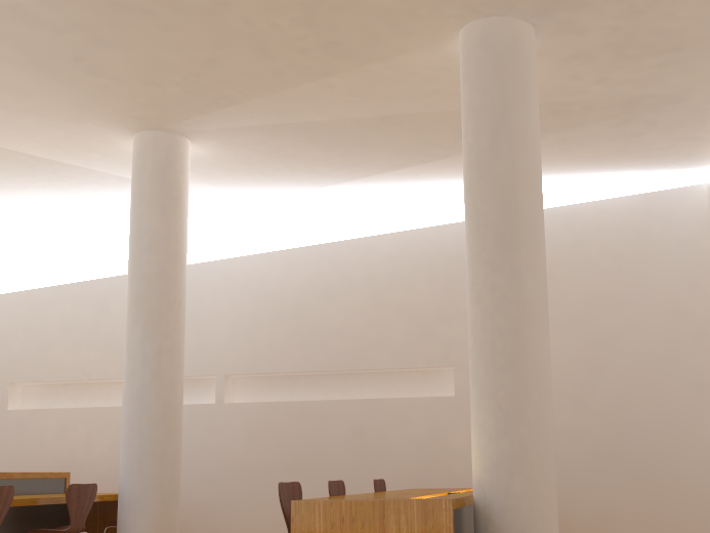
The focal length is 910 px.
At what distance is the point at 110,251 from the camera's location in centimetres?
903

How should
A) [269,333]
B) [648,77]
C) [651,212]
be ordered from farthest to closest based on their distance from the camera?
[269,333] > [651,212] > [648,77]

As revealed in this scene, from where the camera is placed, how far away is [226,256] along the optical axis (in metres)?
8.72

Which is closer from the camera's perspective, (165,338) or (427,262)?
(165,338)

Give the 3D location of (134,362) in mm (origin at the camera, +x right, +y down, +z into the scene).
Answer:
(-1563, 682, 6499)

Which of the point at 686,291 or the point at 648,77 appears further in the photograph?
the point at 686,291

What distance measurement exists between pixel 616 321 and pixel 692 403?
0.90m

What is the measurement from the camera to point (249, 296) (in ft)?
27.7

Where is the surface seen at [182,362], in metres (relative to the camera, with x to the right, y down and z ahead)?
(-1.25, 0.70, 6.66)

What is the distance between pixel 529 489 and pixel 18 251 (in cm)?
658

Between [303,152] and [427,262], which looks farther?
[427,262]

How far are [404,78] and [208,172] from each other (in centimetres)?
252

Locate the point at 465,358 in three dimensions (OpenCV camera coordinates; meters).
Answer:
(0.96, 0.80, 7.84)

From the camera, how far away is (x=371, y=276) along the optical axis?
8.20 meters

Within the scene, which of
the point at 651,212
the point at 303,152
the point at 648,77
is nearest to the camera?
the point at 648,77

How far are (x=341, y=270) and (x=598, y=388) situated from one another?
8.21 feet

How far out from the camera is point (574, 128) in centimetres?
663

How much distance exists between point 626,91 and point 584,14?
1211mm

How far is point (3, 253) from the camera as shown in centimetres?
932

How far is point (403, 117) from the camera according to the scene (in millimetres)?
6507

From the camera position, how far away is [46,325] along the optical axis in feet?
29.2

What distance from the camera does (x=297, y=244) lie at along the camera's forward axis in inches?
338

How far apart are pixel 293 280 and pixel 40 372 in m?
2.64
